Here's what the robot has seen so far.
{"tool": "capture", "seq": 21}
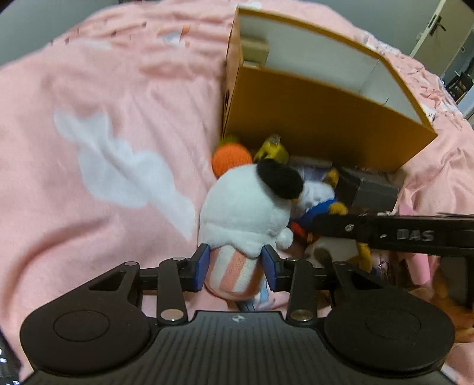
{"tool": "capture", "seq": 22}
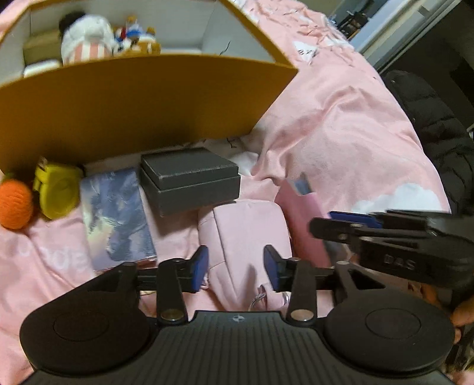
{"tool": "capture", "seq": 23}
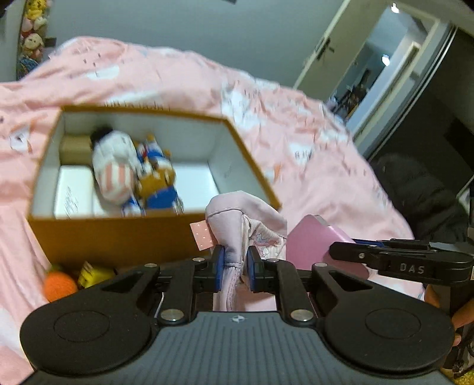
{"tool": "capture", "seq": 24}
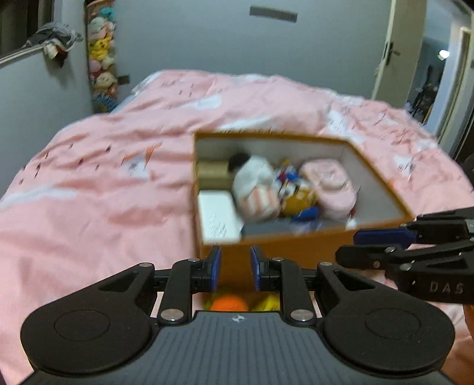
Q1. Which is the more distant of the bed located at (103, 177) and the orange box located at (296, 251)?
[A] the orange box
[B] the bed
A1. B

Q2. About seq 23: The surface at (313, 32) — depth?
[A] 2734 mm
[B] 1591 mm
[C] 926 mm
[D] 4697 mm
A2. B

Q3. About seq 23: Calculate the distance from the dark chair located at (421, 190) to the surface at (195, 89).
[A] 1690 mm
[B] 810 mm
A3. B

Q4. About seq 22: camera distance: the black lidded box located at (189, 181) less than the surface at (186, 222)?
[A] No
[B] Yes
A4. B

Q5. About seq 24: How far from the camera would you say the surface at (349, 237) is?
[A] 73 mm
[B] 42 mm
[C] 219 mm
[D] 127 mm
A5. C

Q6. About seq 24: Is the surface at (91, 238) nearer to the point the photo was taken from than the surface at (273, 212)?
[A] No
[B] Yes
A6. B

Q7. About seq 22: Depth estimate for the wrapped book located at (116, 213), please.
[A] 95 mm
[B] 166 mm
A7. B

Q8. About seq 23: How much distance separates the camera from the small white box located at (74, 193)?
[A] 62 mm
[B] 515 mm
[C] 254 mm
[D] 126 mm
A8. C

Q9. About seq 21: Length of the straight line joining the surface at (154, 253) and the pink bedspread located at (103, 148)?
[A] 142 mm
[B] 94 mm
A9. B

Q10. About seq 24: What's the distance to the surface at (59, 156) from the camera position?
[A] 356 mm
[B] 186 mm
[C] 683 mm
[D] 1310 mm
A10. A

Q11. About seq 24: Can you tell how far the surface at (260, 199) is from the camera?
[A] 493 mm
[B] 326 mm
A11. B

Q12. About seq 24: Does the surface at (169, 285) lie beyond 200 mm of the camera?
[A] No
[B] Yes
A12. A

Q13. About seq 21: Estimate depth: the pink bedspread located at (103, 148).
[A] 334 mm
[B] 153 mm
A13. B

